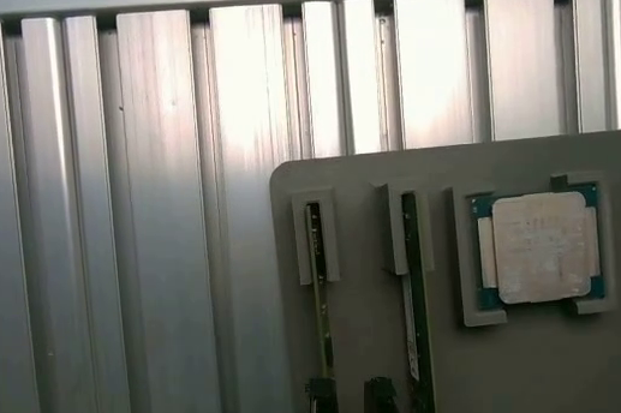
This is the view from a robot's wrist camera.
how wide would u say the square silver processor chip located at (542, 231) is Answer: Somewhere near 3.9 cm.
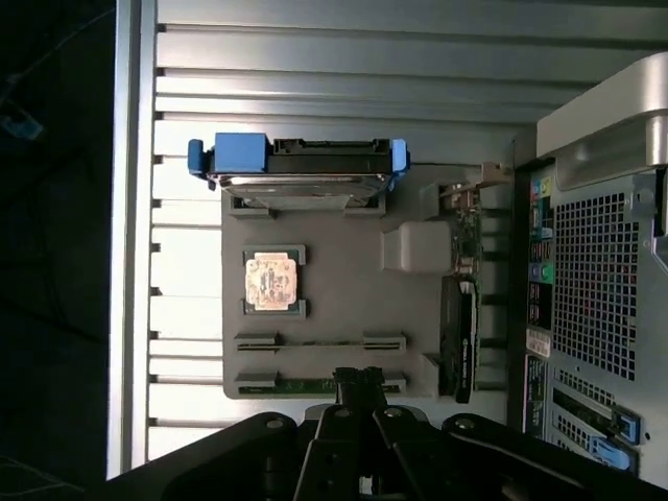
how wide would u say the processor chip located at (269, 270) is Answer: Somewhere near 4.3 cm.
